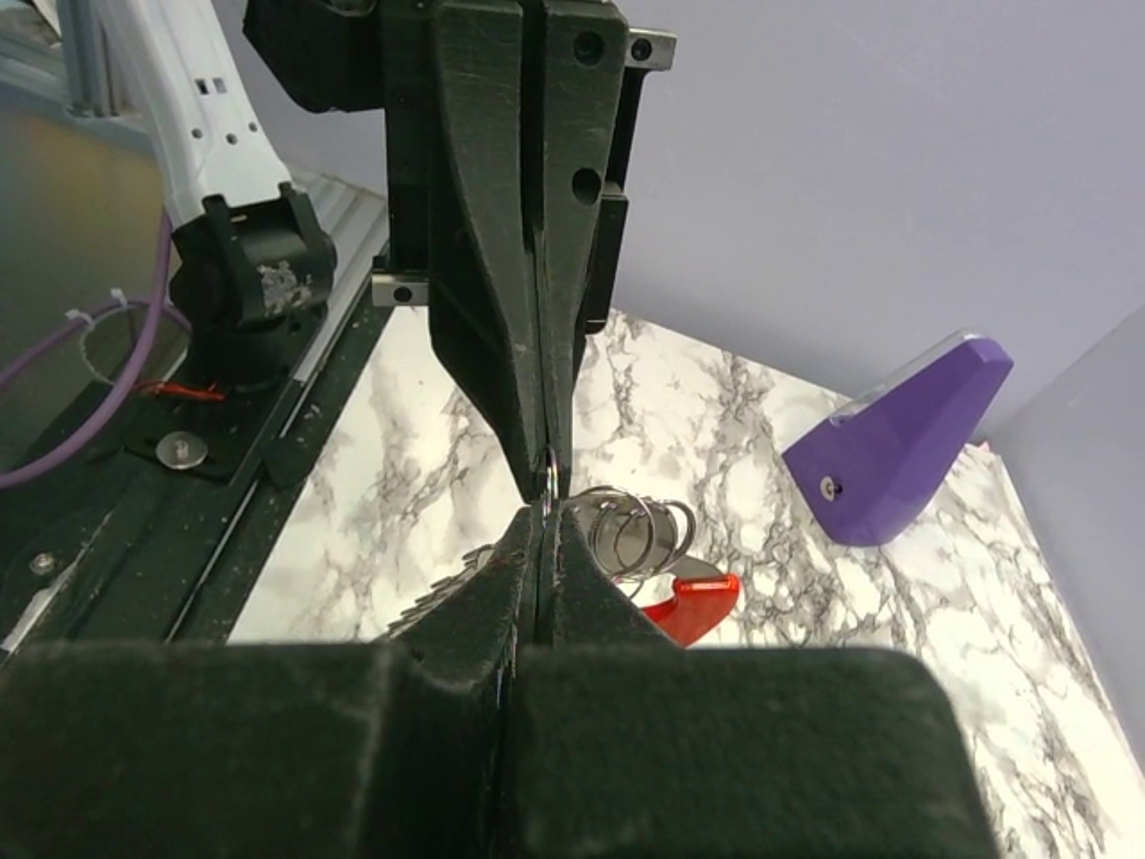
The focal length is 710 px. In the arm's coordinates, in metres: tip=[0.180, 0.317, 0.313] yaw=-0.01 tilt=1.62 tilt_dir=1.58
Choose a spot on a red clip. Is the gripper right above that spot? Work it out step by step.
Red clip: at (702, 603)
Going straight down, the gripper lands at: (345, 854)
Gap right in the picture ≈ 0.064 m
Gap up in the picture ≈ 0.019 m
Picture right, in the arm's axes = (cos(yaw), sin(yaw)) = (cos(-0.01), sin(-0.01)) = (1.000, -0.010)
Picture up, in the arm's axes = (-sin(yaw), cos(yaw)) = (0.010, 1.000)
Move = gap right * picture right + gap up * picture up = 0.064 * (1.000, -0.010) + 0.019 * (0.010, 1.000) = (0.064, 0.018) m
New position = tip + move = (0.180, 0.317) + (0.064, 0.018) = (0.244, 0.335) m
Length of the move = sqrt(0.064^2 + 0.018^2) = 0.066 m
Lined up (within 0.02 m)? 0.066 >= 0.02, so no
